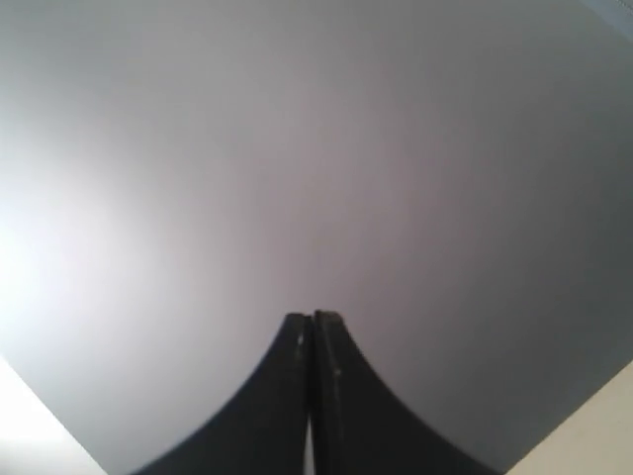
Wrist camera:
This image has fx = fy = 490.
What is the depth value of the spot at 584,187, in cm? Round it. Approximately 90 cm.
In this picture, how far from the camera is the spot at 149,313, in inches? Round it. Roughly 38 in.
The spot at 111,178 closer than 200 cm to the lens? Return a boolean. true
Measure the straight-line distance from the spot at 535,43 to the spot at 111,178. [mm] Looks like 852 mm.
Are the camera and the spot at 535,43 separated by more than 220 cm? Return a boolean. false
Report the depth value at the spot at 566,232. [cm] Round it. Around 91 cm.
